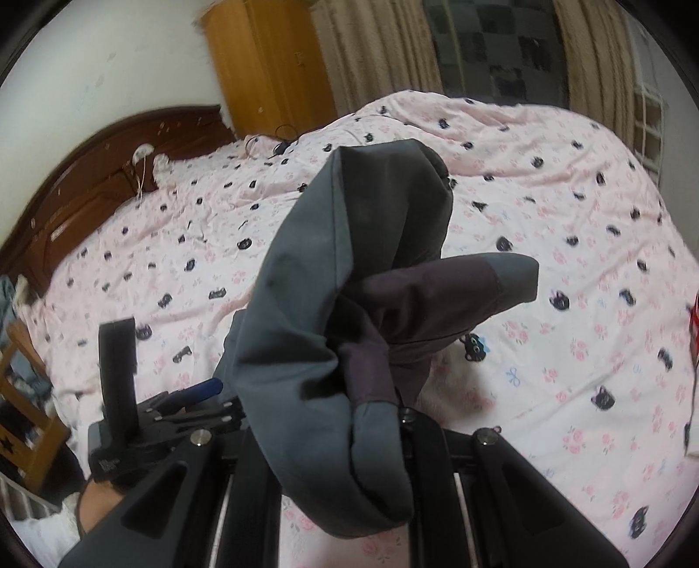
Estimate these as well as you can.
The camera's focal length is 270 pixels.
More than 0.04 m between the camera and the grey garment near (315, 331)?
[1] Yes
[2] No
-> 1
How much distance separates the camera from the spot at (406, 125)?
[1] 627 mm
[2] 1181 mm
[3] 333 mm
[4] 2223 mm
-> 1
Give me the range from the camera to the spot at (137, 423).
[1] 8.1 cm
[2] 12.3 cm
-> 2
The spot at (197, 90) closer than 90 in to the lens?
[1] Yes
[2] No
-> 1
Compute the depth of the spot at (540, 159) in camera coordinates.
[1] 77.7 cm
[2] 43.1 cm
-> 2
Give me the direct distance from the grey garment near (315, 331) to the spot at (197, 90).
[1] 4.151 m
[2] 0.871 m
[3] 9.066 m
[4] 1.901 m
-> 4
